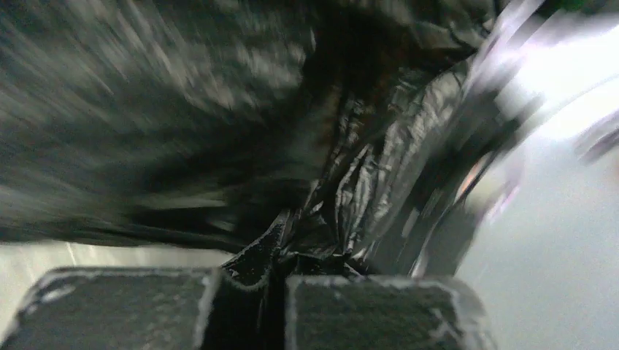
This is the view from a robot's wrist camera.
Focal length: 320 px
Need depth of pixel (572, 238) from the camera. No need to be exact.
48 cm
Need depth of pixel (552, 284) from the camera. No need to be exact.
43 cm
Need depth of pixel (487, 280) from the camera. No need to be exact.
41 cm
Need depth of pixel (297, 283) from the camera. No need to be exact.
3 cm
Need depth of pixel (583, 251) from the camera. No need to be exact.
47 cm
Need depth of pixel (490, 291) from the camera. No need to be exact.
40 cm
